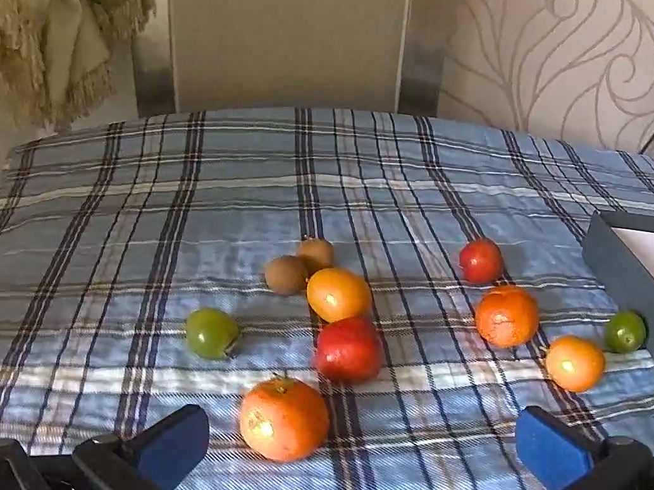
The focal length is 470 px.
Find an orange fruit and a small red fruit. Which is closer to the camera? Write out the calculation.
Orange fruit: at (281, 418), depth ≈ 19.0 cm
Small red fruit: at (348, 352), depth ≈ 22.9 cm
Comparison: 19.0 < 22.9
Closer to the camera: orange fruit
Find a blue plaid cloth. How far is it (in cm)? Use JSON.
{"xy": [116, 229], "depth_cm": 33.2}
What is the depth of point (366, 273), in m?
0.32
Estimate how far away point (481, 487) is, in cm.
19.4
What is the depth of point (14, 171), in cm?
37.9
